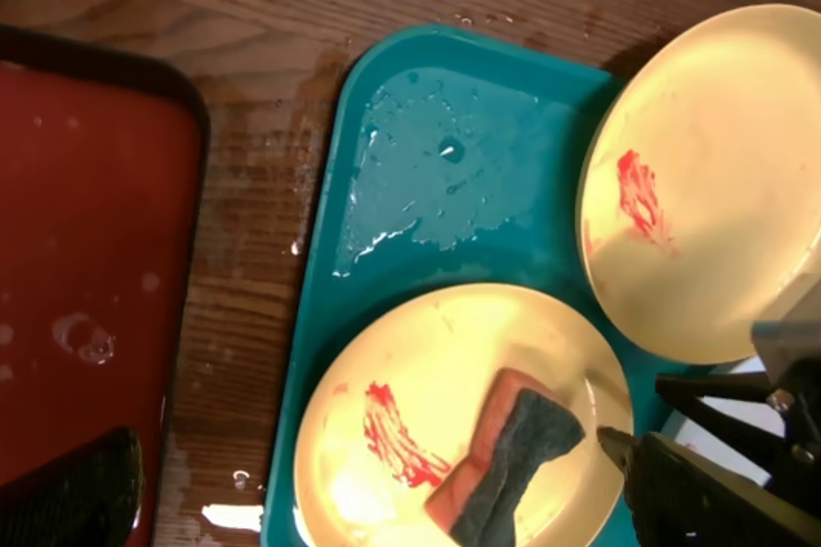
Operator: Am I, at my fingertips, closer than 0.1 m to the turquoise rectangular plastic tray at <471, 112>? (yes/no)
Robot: No.
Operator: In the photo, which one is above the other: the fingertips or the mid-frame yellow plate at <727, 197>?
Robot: The mid-frame yellow plate at <727, 197>.
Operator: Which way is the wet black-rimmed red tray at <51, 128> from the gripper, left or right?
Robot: Left.
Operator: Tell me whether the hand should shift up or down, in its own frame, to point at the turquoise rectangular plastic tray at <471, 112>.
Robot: Up.
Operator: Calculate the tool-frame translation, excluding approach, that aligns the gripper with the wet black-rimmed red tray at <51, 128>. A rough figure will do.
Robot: Left by 0.15 m; up by 0.04 m.
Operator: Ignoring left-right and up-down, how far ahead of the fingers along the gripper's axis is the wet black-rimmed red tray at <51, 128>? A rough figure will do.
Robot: 0.15 m.
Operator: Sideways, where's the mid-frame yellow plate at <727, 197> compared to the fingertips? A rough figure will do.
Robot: Right by 0.19 m.
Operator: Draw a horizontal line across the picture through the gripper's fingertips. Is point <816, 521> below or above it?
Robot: Below.
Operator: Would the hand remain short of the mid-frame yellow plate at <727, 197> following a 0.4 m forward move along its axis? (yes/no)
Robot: No.
